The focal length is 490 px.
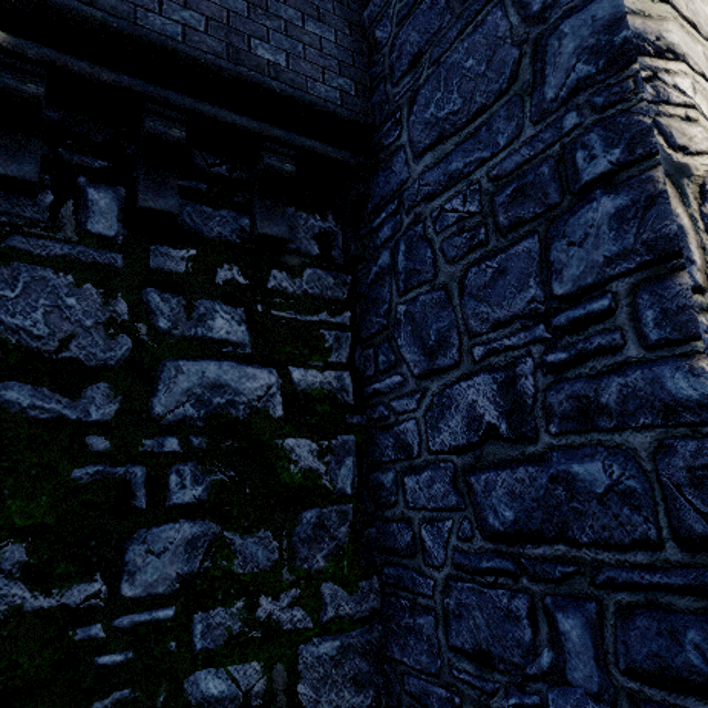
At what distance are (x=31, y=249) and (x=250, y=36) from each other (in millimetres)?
2747

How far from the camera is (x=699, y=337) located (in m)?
2.50

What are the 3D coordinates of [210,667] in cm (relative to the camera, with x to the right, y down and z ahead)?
(-105, 231, 345)

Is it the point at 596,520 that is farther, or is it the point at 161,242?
the point at 161,242

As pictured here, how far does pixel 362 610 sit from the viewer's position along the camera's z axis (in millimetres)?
4194

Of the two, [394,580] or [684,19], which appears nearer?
[684,19]

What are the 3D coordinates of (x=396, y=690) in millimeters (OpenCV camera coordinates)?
(355, 2858, 4005)

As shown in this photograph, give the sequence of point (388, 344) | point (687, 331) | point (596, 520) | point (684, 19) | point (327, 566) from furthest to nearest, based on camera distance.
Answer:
1. point (388, 344)
2. point (327, 566)
3. point (684, 19)
4. point (596, 520)
5. point (687, 331)

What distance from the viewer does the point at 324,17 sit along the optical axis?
5211 mm

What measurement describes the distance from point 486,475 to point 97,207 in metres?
3.64

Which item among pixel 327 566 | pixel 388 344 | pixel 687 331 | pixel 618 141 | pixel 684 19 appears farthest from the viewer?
pixel 388 344

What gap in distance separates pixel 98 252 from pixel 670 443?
13.3 ft

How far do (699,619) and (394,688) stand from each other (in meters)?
2.70

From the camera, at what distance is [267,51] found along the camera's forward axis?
468cm

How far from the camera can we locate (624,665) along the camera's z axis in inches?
98.5

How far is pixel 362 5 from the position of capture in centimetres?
559

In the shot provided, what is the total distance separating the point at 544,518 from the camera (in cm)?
299

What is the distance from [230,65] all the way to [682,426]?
14.2 feet

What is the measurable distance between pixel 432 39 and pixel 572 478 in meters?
3.85

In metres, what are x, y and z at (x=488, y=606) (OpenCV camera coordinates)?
(0.92, 1.74, 3.29)

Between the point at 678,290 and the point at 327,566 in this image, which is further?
the point at 327,566

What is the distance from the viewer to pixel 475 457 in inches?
139

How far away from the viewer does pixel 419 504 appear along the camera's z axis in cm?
399
